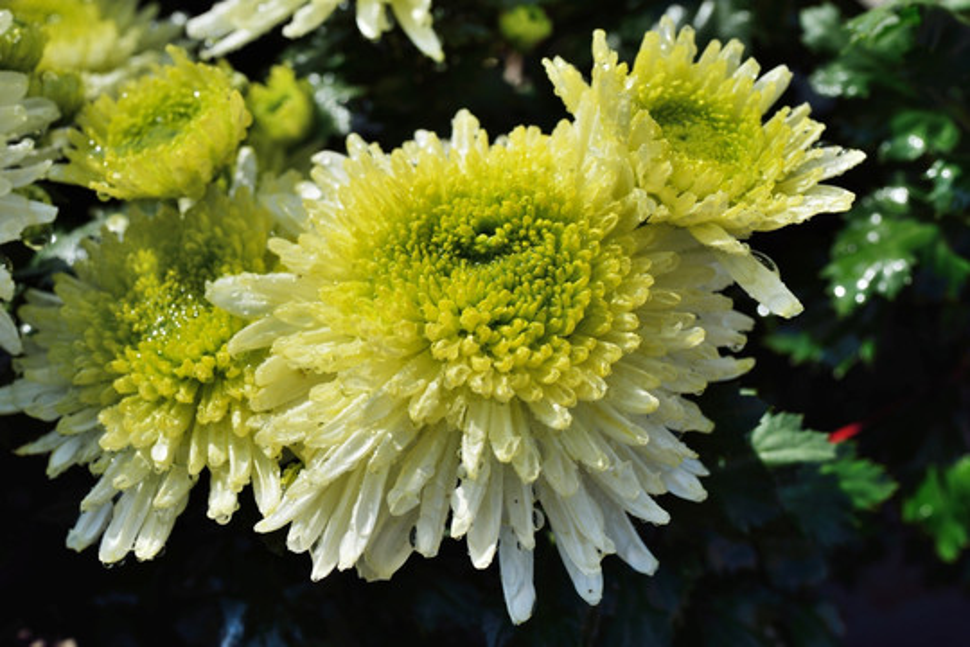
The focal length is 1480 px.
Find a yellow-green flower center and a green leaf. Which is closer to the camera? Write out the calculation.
Yellow-green flower center: pixel (500, 275), depth: about 28.3 cm
Green leaf: pixel (875, 250), depth: about 40.6 cm
Comparison: 28.3 < 40.6
Closer to the camera: yellow-green flower center
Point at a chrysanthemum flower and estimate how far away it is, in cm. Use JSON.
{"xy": [484, 354], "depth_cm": 27.7}
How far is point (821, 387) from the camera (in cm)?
48.0
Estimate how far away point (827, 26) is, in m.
0.429
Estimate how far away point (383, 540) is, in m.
0.285
